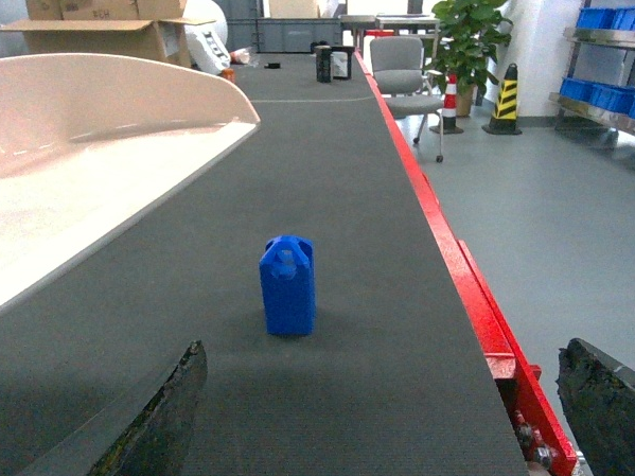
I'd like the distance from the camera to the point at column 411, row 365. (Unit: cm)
Looking through the camera, the point at column 411, row 365 is about 37.3 cm away.

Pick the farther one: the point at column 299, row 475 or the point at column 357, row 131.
Ranking the point at column 299, row 475 and the point at column 357, row 131 by depth, the farther comes out as the point at column 357, row 131.

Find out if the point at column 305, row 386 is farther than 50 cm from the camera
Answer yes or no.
no

